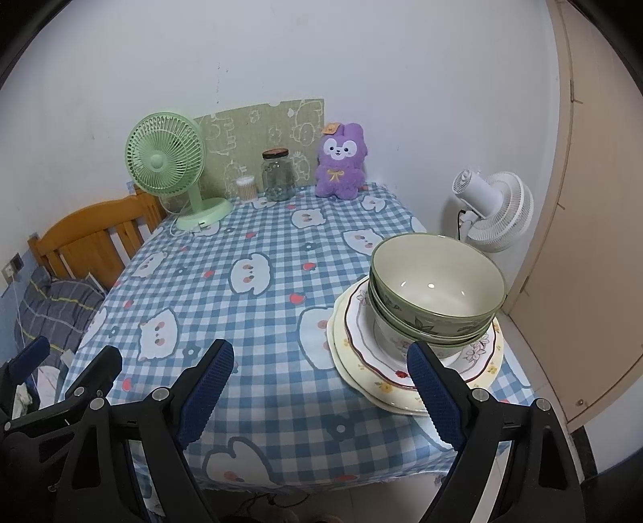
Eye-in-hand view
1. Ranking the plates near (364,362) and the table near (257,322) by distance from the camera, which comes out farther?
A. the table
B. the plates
A. the table
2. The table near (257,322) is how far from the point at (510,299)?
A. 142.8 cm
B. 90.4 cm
A. 142.8 cm
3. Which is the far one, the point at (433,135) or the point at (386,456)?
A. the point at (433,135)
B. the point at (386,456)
A. the point at (433,135)
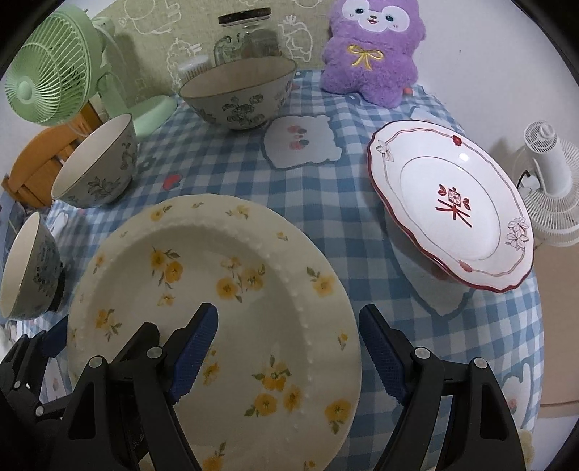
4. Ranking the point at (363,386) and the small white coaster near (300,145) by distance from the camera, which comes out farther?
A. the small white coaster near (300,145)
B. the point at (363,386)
A. the small white coaster near (300,145)
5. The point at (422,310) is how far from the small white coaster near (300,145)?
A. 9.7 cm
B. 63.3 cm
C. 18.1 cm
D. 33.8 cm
C. 18.1 cm
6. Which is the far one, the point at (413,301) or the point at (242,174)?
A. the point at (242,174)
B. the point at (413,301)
A. the point at (242,174)
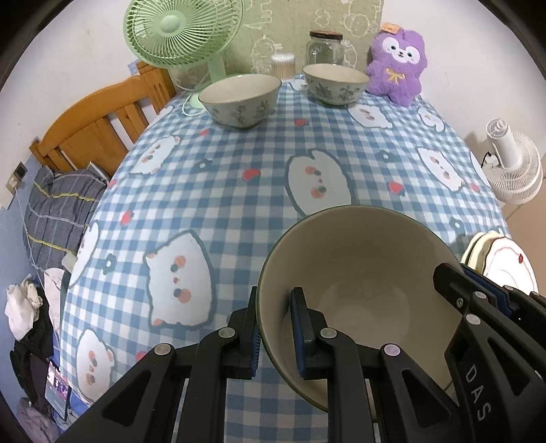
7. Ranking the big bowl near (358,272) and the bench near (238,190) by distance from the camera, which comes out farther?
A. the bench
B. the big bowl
A. the bench
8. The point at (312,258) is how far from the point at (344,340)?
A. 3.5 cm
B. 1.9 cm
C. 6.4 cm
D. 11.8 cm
C. 6.4 cm
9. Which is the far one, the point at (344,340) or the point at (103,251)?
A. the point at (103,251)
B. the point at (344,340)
A. the point at (103,251)
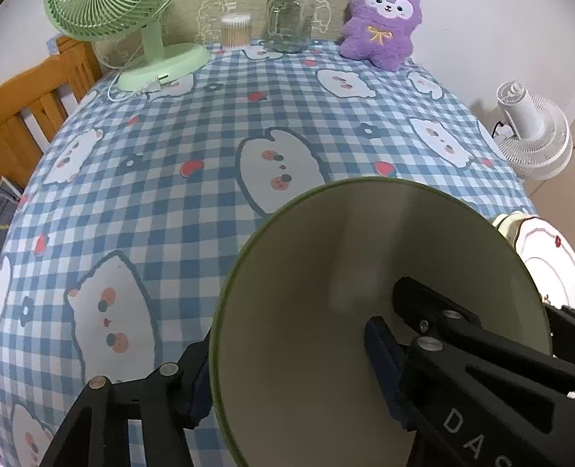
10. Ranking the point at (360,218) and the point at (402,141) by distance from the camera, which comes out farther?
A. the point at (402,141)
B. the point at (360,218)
A. the point at (402,141)
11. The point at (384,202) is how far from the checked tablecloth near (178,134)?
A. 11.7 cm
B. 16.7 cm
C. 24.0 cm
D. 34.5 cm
C. 24.0 cm
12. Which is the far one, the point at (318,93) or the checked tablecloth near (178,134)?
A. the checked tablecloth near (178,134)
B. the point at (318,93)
B. the point at (318,93)
